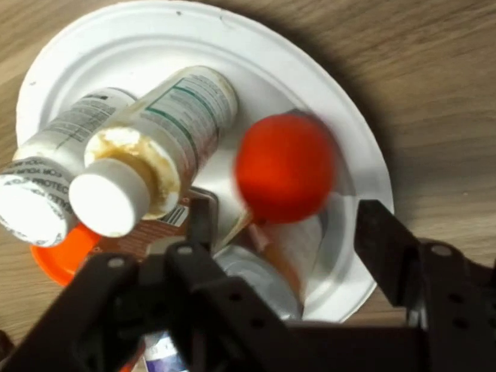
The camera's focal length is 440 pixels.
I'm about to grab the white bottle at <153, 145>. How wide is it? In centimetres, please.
3.8 centimetres

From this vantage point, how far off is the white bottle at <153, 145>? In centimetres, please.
15.7 centimetres

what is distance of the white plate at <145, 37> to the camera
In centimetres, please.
20.2 centimetres

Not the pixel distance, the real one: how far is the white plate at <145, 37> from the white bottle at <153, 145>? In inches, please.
2.7 inches

